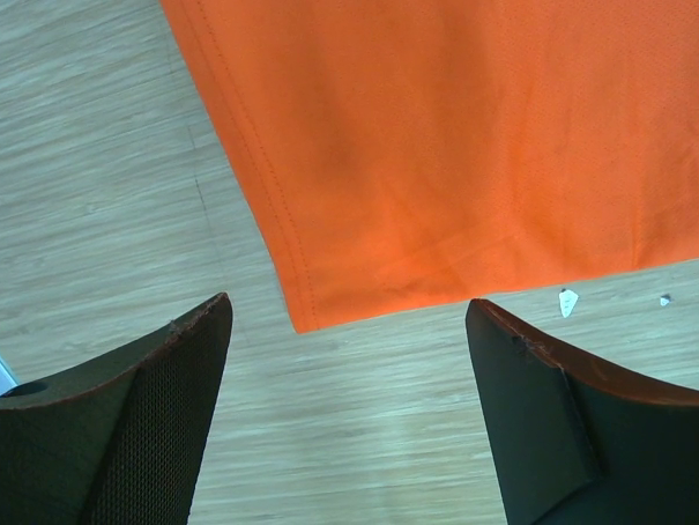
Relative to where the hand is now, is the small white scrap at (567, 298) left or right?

Right, as far as I can tell.

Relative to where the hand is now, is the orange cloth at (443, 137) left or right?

Right, as far as I can tell.

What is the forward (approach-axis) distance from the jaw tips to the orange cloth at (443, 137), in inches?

Still 3.3 inches.

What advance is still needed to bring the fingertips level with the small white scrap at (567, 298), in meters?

0.046 meters in the pointing direction.

